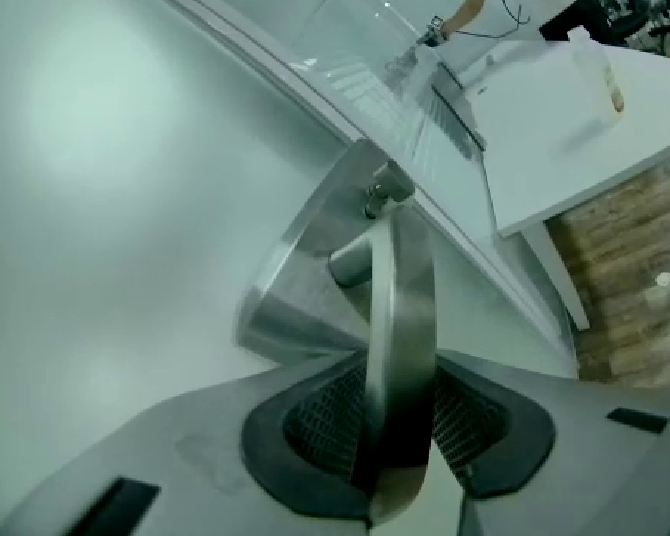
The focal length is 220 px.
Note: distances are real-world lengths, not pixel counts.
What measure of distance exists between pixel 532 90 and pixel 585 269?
808mm

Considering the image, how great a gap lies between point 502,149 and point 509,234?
0.30 m

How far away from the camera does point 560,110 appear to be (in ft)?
0.99

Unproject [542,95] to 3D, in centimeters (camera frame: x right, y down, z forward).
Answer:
(62.6, -54.4, 37.9)

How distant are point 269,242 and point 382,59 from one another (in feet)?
1.99

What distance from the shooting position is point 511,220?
0.33m

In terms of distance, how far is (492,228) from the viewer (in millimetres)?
368

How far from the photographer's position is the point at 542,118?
0.35m

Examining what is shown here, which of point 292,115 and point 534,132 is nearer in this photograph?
point 292,115

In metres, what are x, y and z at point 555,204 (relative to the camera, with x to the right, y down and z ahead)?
(0.379, -0.104, 0.259)

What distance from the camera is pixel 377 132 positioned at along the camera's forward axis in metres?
0.21

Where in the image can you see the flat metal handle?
[402,309]

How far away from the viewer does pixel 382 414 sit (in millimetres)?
75

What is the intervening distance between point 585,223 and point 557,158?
871 millimetres

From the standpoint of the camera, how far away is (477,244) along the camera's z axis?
0.871 feet

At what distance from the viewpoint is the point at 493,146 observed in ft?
1.58
